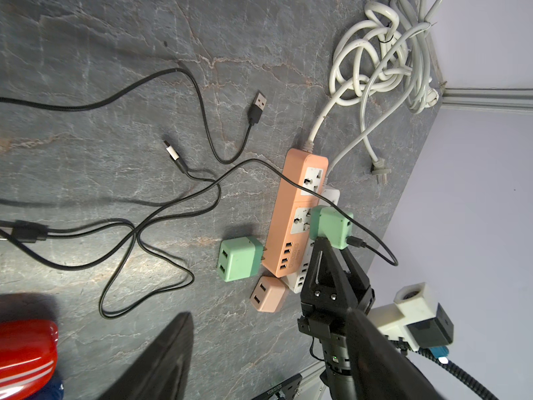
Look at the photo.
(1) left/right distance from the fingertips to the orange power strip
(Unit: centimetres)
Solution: 4.8 to the right
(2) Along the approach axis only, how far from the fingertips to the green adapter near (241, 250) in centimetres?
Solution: 13.8
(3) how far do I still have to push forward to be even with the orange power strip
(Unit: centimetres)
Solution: 19.0
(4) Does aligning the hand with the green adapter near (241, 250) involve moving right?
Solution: No
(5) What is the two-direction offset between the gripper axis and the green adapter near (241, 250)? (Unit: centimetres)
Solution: 2.7 to the left, 7.6 down
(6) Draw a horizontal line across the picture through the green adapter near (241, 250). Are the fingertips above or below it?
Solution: Below
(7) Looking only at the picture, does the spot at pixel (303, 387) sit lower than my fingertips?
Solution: Yes
